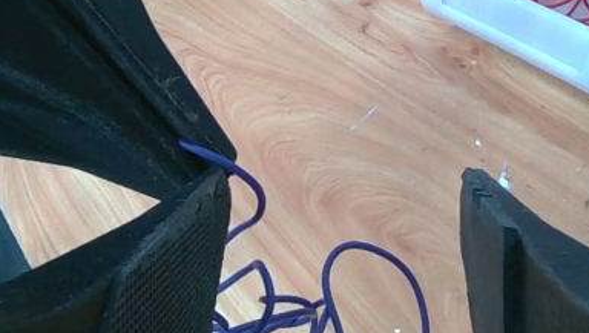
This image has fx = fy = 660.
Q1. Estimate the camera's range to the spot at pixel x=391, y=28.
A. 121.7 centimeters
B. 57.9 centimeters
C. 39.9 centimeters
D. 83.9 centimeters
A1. C

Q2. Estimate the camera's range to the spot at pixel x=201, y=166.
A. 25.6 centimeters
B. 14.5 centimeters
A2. B

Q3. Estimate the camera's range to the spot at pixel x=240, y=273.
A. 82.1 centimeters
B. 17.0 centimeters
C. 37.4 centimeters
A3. C

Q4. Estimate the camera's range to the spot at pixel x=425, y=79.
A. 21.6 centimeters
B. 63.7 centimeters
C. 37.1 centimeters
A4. C

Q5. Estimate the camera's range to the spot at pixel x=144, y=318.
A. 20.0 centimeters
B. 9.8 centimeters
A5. B

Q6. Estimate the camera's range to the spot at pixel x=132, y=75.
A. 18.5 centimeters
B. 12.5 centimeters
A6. B

